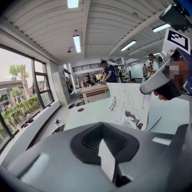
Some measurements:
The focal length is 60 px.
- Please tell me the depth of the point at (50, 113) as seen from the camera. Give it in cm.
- 198.3cm.
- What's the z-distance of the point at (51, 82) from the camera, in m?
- 2.623m.
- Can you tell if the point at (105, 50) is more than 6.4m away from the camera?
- No.
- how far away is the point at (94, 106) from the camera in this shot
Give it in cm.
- 45.3cm.
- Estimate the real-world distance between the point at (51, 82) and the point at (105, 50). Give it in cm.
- 389.7cm.
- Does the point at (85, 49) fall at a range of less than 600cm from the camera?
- Yes.
